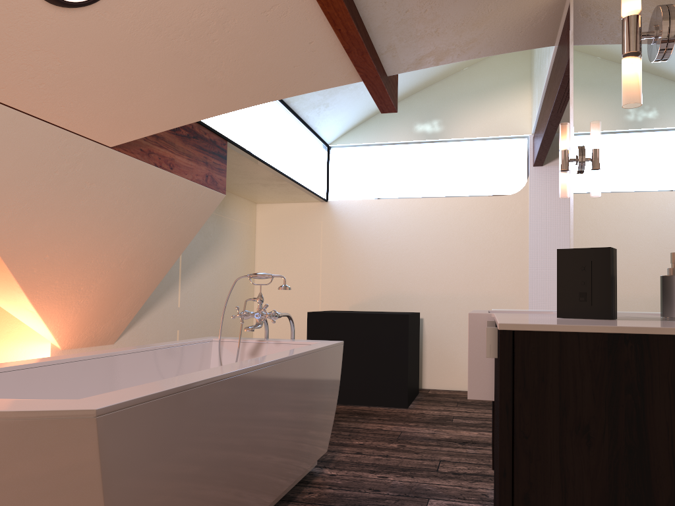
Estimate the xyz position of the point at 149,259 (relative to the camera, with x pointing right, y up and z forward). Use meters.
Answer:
(-1.15, 0.10, 3.57)

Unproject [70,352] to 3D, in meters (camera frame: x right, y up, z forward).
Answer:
(-1.62, -0.47, 3.56)

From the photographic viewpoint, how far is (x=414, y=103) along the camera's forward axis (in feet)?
19.8

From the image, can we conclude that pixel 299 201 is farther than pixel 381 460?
Yes

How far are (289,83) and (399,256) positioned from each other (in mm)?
3277

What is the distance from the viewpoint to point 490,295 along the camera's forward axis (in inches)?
224

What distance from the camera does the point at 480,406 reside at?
492 cm

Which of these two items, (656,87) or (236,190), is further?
(236,190)

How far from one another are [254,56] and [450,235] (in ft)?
12.0

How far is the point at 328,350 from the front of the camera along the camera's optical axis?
2907 millimetres

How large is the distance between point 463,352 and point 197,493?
4.42 meters

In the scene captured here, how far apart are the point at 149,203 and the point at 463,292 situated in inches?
137

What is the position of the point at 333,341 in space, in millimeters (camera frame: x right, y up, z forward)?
(-20, -353, 3154)

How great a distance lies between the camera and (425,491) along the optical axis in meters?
2.73

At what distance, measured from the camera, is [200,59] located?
2384 mm

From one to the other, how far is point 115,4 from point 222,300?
3843 mm

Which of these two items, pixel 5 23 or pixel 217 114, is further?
pixel 217 114

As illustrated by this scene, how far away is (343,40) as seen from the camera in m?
2.63

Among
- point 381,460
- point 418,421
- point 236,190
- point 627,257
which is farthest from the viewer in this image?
point 236,190

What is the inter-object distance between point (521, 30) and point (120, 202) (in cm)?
243

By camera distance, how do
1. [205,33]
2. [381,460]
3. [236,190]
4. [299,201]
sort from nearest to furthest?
[205,33] < [381,460] < [236,190] < [299,201]

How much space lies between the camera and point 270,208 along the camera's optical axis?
20.8 ft

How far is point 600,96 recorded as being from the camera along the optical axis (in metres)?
2.09
